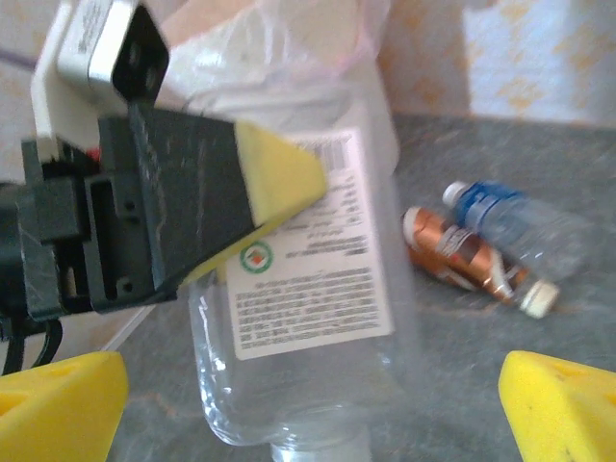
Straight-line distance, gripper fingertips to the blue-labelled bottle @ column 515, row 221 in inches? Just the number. 12.8
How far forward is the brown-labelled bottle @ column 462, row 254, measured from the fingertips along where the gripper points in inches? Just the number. 9.9
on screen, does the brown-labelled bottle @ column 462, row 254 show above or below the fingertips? above
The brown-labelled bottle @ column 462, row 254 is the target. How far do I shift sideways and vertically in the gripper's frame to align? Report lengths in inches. right: 5.8 and down: 4.4
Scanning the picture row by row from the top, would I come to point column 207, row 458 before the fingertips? no
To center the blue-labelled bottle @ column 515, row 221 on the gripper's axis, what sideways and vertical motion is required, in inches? right: 7.6 and down: 3.0
